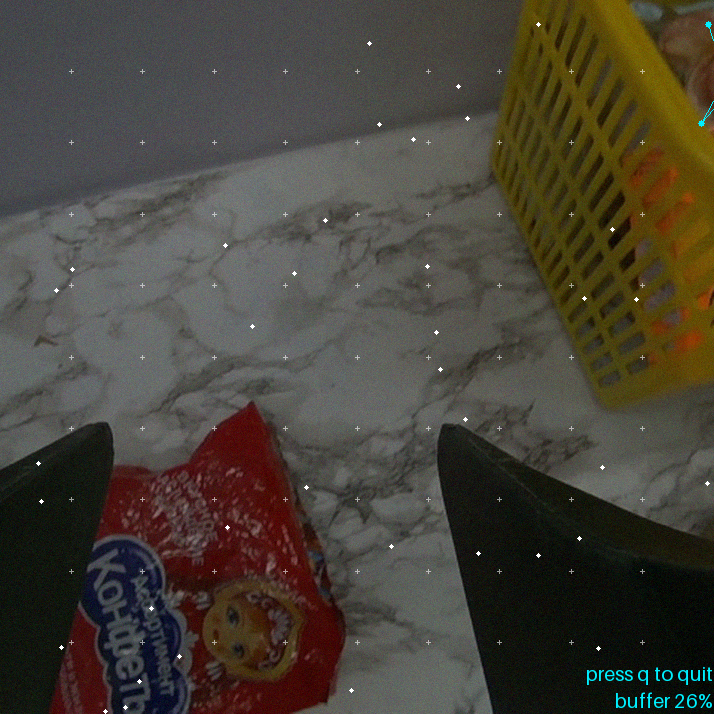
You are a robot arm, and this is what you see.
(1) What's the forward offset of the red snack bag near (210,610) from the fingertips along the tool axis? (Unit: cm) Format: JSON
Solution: {"value_cm": 3.7}
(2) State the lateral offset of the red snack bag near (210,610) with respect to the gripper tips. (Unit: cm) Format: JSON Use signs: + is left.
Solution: {"left_cm": 4.9}
